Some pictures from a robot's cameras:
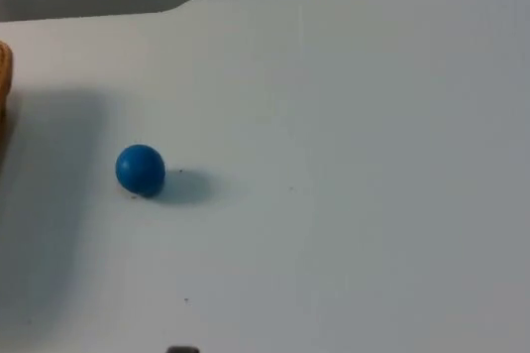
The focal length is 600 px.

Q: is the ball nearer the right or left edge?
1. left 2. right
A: 1
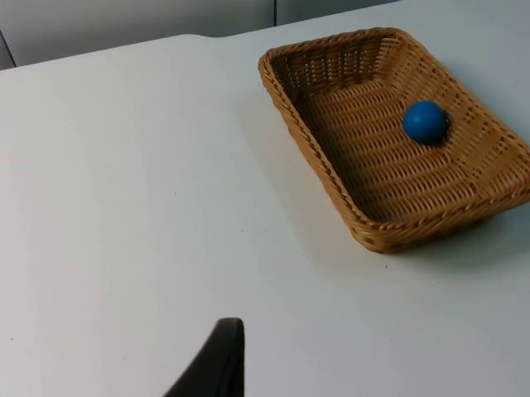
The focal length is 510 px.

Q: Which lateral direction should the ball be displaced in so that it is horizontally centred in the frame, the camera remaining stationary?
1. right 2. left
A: 2
